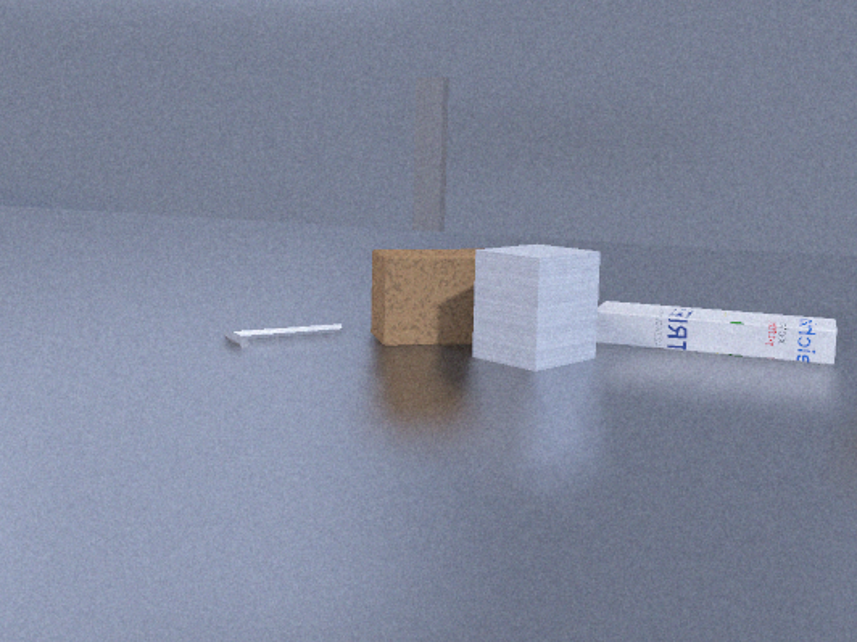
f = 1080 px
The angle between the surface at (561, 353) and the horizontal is 90°.
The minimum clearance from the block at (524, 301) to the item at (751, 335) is 27 millimetres.
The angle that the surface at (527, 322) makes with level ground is 90°.
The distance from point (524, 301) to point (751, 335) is 111 millimetres.
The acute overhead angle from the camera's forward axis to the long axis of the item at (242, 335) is 60°.
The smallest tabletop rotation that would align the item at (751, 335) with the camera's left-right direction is 20°.
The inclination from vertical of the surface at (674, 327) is 1°.
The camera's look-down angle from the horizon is 10°.
